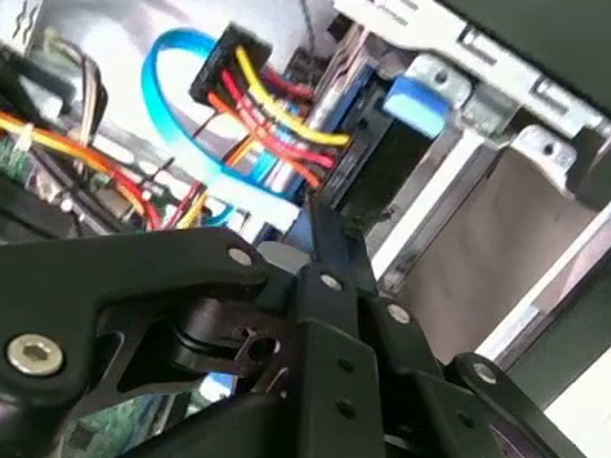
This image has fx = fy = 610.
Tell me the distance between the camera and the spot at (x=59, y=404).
6.7 centimeters

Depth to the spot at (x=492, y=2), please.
14.3 centimeters

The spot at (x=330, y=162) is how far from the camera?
18.4 centimeters

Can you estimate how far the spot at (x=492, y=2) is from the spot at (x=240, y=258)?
8.3 centimeters

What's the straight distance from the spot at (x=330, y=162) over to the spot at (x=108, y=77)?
19.3 centimeters

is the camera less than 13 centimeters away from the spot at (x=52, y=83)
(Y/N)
N

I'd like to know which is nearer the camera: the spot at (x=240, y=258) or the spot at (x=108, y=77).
the spot at (x=240, y=258)

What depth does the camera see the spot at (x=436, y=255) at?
33.0 centimeters

